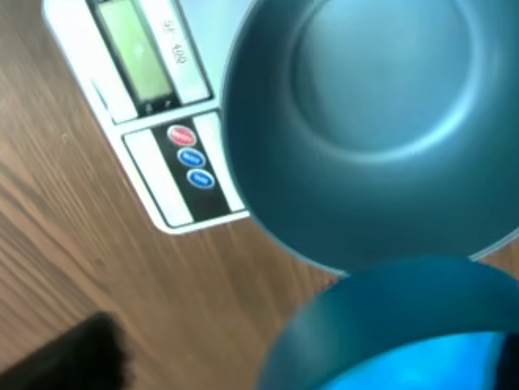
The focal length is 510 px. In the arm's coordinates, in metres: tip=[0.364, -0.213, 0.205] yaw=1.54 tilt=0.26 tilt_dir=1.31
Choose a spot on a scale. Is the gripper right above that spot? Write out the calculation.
Scale: pixel (144, 16)
Spot straight below the gripper: (236, 99)
Gap right in the image ~ -0.035 m
Gap up in the image ~ 0.016 m
Image right, in the arm's axes = (cos(yaw), sin(yaw)) = (cos(1.54), sin(1.54)) = (0.031, 1.000)
Image up, in the arm's axes = (-sin(yaw), cos(yaw)) = (-1.000, 0.031)
Move = gap right * image right + gap up * image up = -0.035 * (0.031, 1.000) + 0.016 * (-1.000, 0.031) = (-0.017, -0.035) m
Target = tip + move = (0.364, -0.213) + (-0.017, -0.035) = (0.347, -0.248) m
Length of the move = sqrt((-0.017)**2 + (-0.035)**2) = 0.039 m
Lined up (within 0.02 m)? 0.039 >= 0.02, so no
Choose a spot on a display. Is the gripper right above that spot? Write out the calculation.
Display: pixel (133, 46)
Spot straight below the gripper: (236, 99)
Gap right in the image ~ -0.042 m
Gap up in the image ~ 0.001 m
Image right, in the arm's axes = (cos(yaw), sin(yaw)) = (cos(1.54), sin(1.54)) = (0.031, 1.000)
Image up, in the arm's axes = (-sin(yaw), cos(yaw)) = (-1.000, 0.031)
Move = gap right * image right + gap up * image up = -0.042 * (0.031, 1.000) + 0.001 * (-1.000, 0.031) = (-0.002, -0.042) m
Target = tip + move = (0.364, -0.213) + (-0.002, -0.042) = (0.362, -0.255) m
Length of the move = sqrt((-0.002)**2 + (-0.042)**2) = 0.042 m
Lined up (within 0.02 m)? 0.042 >= 0.02, so no
